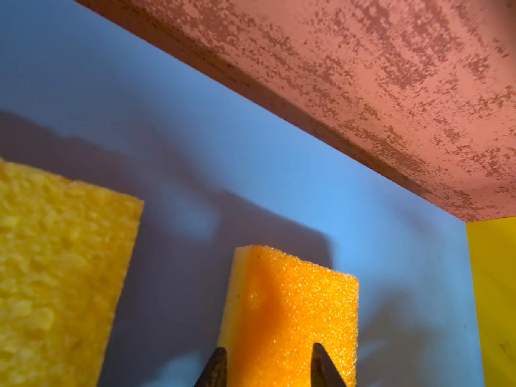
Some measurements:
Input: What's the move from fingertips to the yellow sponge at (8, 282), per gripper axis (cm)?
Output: The fingertips need to go 6.7 centimeters to the left, 4.4 centimeters up and 1.1 centimeters back.
